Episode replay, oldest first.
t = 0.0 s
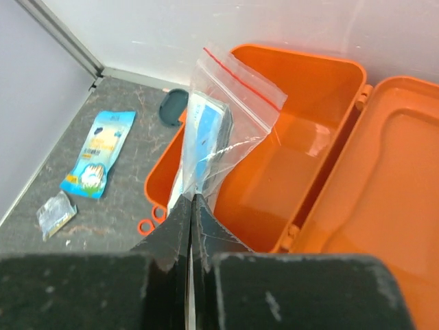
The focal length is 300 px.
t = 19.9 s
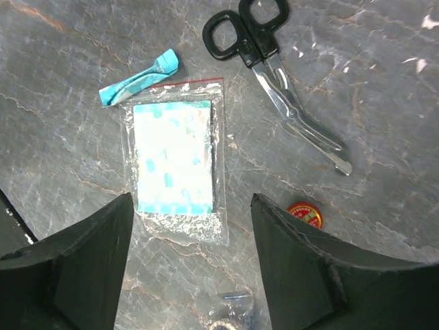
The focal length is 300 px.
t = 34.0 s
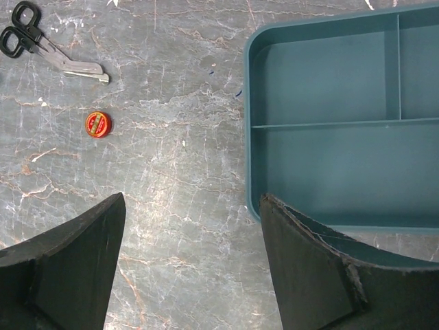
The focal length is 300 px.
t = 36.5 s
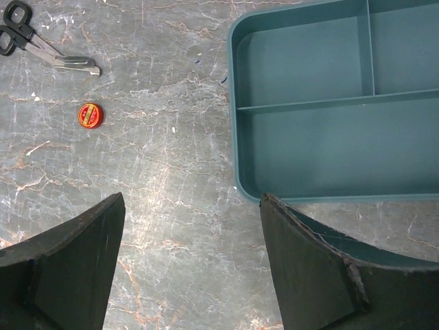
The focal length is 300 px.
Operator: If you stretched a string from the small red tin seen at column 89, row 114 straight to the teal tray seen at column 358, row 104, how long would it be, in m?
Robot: 0.246
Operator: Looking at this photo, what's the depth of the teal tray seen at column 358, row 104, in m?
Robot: 0.253
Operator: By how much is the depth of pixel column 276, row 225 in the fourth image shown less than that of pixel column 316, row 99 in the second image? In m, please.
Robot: 0.088
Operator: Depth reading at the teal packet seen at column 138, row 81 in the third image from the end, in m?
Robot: 0.228
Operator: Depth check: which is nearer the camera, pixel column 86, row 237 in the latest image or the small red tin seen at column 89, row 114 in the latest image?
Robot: pixel column 86, row 237 in the latest image
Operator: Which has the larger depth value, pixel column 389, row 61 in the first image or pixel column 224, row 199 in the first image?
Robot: pixel column 224, row 199 in the first image
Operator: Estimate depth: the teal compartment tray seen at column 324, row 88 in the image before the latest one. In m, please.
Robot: 0.248
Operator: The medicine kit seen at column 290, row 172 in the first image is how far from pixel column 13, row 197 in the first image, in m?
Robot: 0.559
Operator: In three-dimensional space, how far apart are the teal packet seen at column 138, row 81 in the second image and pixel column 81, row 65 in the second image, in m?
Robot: 0.067
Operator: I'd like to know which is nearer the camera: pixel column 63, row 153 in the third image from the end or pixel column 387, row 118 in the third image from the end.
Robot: pixel column 387, row 118 in the third image from the end
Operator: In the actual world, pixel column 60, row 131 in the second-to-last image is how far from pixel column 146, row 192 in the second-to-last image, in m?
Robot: 0.115
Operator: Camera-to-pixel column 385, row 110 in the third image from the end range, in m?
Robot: 0.202
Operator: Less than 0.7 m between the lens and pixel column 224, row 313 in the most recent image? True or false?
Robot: True.
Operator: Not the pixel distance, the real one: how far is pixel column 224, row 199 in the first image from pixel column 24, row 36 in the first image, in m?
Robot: 0.512
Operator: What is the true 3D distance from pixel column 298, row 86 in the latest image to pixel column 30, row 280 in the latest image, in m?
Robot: 0.247
